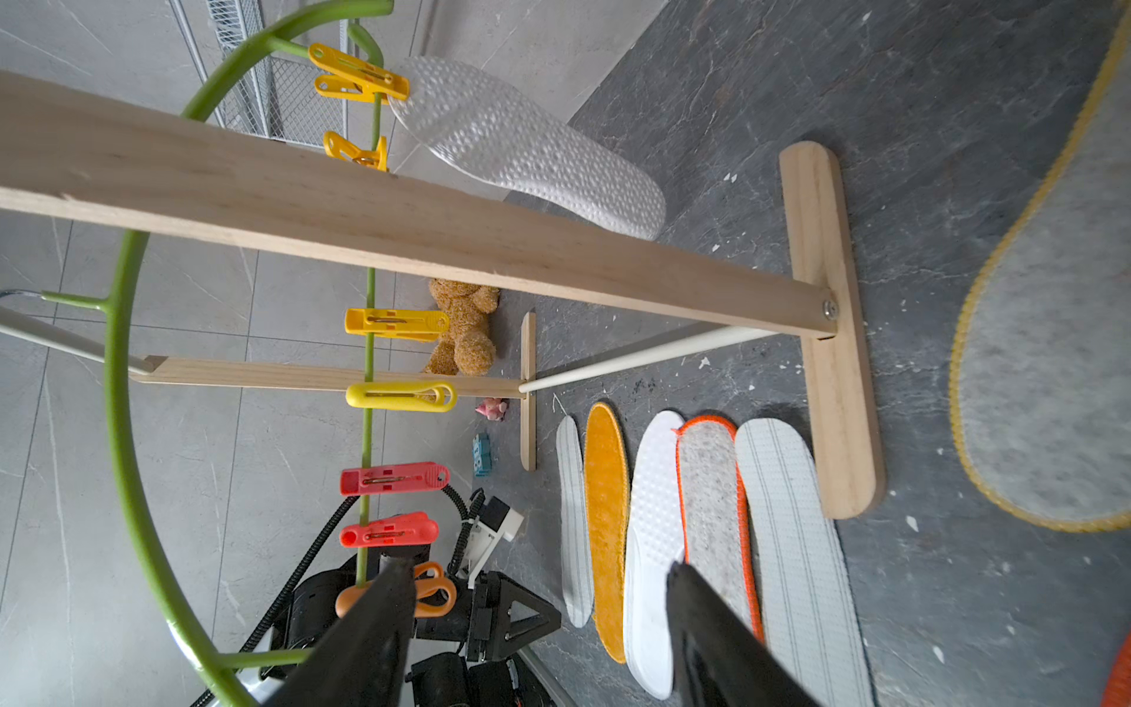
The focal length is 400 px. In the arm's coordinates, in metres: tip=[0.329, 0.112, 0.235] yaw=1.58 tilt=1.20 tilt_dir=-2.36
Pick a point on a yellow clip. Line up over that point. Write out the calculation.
Yellow clip: at (414, 396)
Spot straight below the gripper: (940, 525)
Gap right in the image ≈ -0.139 m
Gap up in the image ≈ 0.060 m
Image right, in the arm's axes = (cos(yaw), sin(yaw)) = (cos(1.58), sin(1.58)) = (-0.009, 1.000)
Image up, in the arm's axes = (-sin(yaw), cos(yaw)) = (-1.000, -0.009)
Move = gap right * image right + gap up * image up = -0.139 * (-0.009, 1.000) + 0.060 * (-1.000, -0.009) = (-0.059, -0.140) m
New position = tip + move = (0.329, 0.112) + (-0.059, -0.140) = (0.270, -0.028) m
Length of the move = sqrt((-0.059)^2 + (-0.140)^2) = 0.152 m
Lined up before the move (within 0.02 m)? 0.152 >= 0.02, so no
